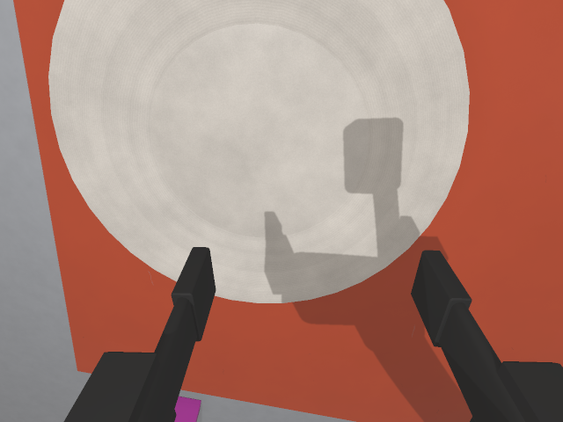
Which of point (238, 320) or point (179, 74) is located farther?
point (238, 320)

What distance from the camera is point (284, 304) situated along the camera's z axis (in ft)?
1.015

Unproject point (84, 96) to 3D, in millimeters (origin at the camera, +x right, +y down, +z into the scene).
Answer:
(-127, -74, 204)

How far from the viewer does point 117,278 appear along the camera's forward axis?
305mm

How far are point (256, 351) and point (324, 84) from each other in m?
0.280

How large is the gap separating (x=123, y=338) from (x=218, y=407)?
1721mm

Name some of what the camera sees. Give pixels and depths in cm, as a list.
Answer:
- plate (261,133): 22.3 cm

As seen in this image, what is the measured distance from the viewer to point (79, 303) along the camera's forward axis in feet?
1.067

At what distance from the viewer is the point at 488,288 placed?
285mm

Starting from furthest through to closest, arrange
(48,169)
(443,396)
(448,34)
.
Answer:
(443,396), (48,169), (448,34)

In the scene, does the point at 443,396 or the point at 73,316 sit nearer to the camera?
the point at 73,316

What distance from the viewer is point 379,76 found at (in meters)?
0.197

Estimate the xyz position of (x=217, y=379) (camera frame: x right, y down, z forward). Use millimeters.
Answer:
(-76, 200, 376)

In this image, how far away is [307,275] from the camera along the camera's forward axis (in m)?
0.269

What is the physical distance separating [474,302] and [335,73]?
0.245 metres

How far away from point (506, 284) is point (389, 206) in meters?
0.146

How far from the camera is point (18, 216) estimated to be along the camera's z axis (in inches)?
47.22

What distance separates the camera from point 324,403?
1.275 ft
